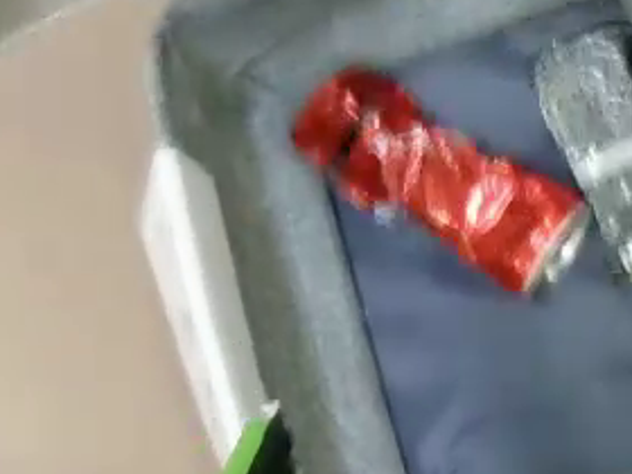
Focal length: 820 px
How far does the camera sit from the basket near (267, 262)? Report lengths in cm.
About 36.9 centimetres
Depth to the point at (448, 396), please. Report lengths in cm.
About 35.7 centimetres
I need to know which of the point at (143, 314) and the point at (346, 37) is farther from the camera.
The point at (143, 314)
The point at (538, 346) or the point at (80, 427), farther from camera?
The point at (80, 427)
Find the distance between the point at (583, 281) and the camera. Report lengths in cm.
About 34.2 centimetres
Determine the distance from the point at (80, 427) to the basket near (267, 262). Report lengths in cm.
About 15.5 centimetres
